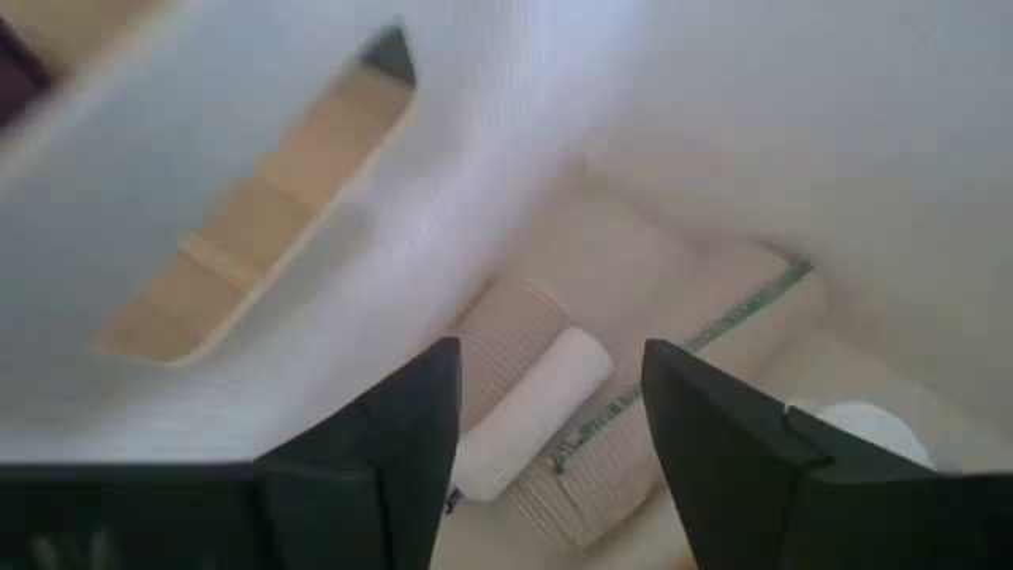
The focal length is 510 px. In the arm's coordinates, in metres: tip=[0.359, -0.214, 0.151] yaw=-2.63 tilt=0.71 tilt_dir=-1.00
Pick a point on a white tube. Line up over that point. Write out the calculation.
White tube: pixel (531, 407)
Spot straight below the gripper: (544, 421)
Gap right in the image ≈ -0.005 m
Gap up in the image ≈ 0.005 m
Image right, in the arm's axes = (cos(yaw), sin(yaw)) = (cos(-2.63), sin(-2.63)) = (-0.872, -0.490)
Image up, in the arm's axes = (-sin(yaw), cos(yaw)) = (0.490, -0.872)
Move = gap right × image right + gap up × image up = -0.005 × (-0.872, -0.490) + 0.005 × (0.490, -0.872) = (0.007, -0.002) m
Goal = tip + move = (0.359, -0.214) + (0.007, -0.002) = (0.366, -0.216) m
Distance to move = √(0.007² + (-0.002)²) = 0.007 m
Already lined up (within 0.02 m)? 0.007 < 0.02, so yes
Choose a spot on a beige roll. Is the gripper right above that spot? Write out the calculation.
Beige roll: pixel (523, 317)
Spot straight below the gripper: (544, 421)
Gap right in the image ≈ -0.008 m
Gap up in the image ≈ 0.047 m
Image right, in the arm's axes = (cos(yaw), sin(yaw)) = (cos(-2.63), sin(-2.63)) = (-0.872, -0.490)
Image up, in the arm's axes = (-sin(yaw), cos(yaw)) = (0.490, -0.872)
Move = gap right × image right + gap up × image up = -0.008 × (-0.872, -0.490) + 0.047 × (0.490, -0.872) = (0.030, -0.037) m
Goal = tip + move = (0.359, -0.214) + (0.030, -0.037) = (0.389, -0.251) m
Distance to move = √(0.030² + (-0.037)²) = 0.048 m
Lined up (within 0.02 m)? 0.048 ≥ 0.02, so no
